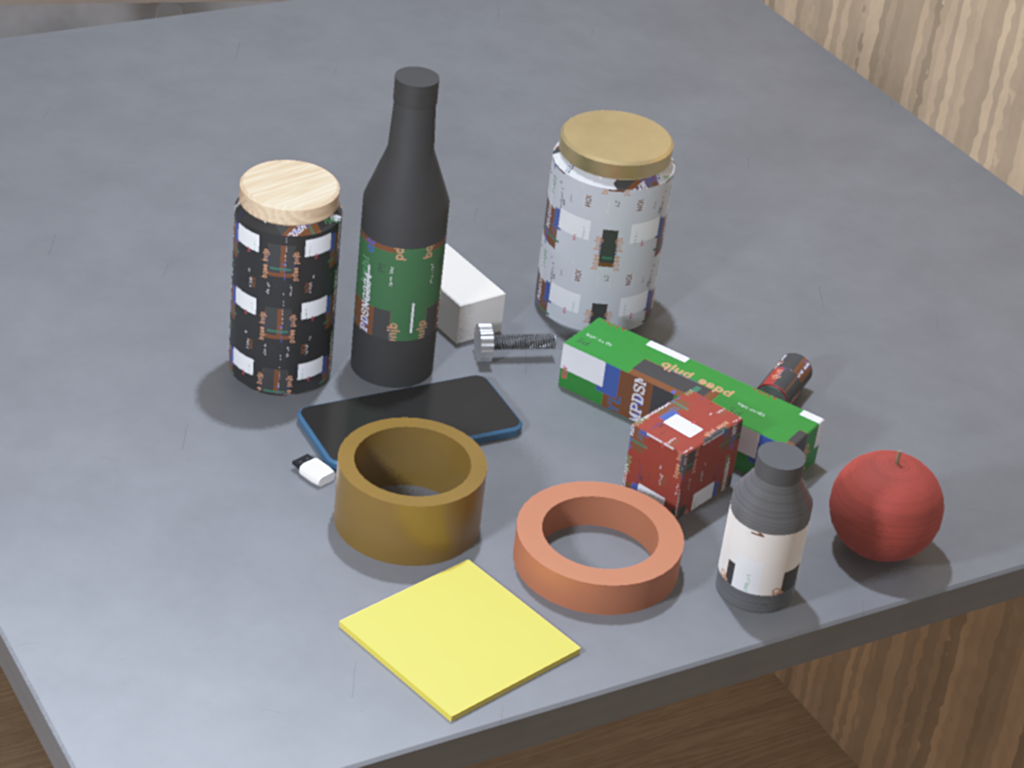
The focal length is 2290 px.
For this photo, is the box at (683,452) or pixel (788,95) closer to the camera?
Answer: the box at (683,452)
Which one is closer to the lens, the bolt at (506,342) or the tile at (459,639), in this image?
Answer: the tile
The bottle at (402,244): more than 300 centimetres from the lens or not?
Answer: nope
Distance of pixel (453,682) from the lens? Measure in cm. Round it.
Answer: 137 centimetres
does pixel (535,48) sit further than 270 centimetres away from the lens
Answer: nope
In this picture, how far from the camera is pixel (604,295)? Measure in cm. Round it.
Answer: 169 centimetres
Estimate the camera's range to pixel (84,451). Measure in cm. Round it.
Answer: 153 centimetres
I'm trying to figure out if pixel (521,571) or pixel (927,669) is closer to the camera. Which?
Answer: pixel (521,571)
